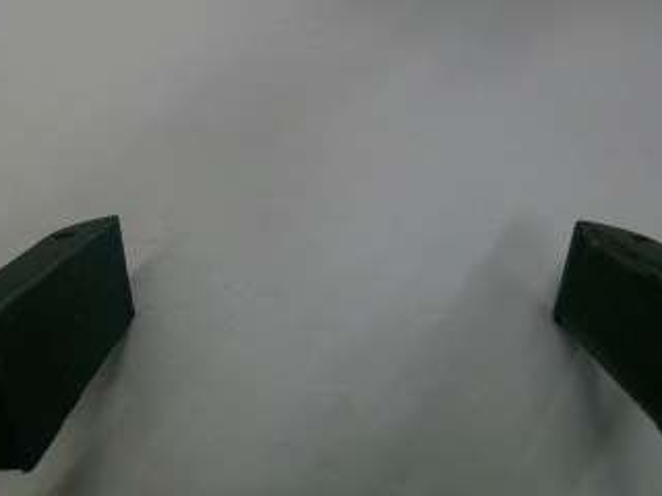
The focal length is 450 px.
**What's the range from the camera to the spot at x=433, y=89? Tell me briefly.**
Roughly 12.5 centimeters.

**What is the depth value of the spot at x=540, y=215? Tell me briefly.**
I'd say 11.0 centimeters.

**Estimate depth: the spot at x=609, y=387. Tell me briefly.**
9.4 centimeters or so.

**What's the distance to the spot at x=199, y=238 from the camera position? Tell me briefly.**
I'd say 10.2 centimeters.

**How far is the spot at x=267, y=27 from me, looking through this camera? Tell me briefly.**
13.1 centimeters from the camera.

**How far from the spot at x=540, y=215 is the spot at x=267, y=27? Tell me briefly.**
I get 9.2 centimeters.

**Depth to the spot at x=501, y=395, please. Tell me briefly.**
Around 9.2 centimeters.

